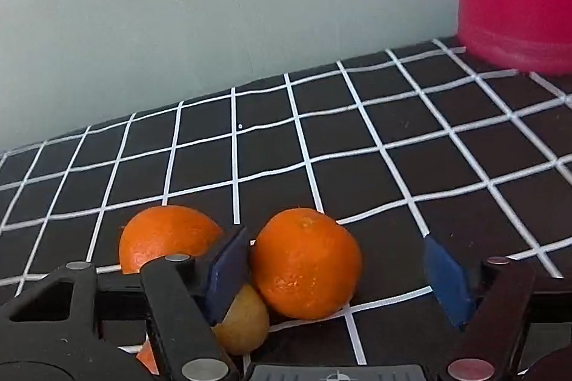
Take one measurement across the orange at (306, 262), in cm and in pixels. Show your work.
True size ≈ 3.7 cm
Opposite edges: (281, 313), (329, 217)
Size in pixels = √((329 - 281)² + (313 - 217)²) = 107 px
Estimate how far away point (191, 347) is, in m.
0.07
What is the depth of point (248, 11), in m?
0.33
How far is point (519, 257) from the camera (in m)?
0.16
